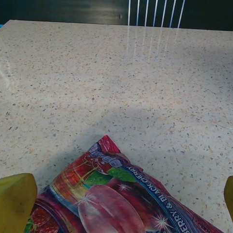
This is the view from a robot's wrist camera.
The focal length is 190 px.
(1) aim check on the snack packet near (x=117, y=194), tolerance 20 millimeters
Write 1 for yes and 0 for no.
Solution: 0
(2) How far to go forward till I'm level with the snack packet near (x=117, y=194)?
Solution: Roughly 2.4 centimeters.
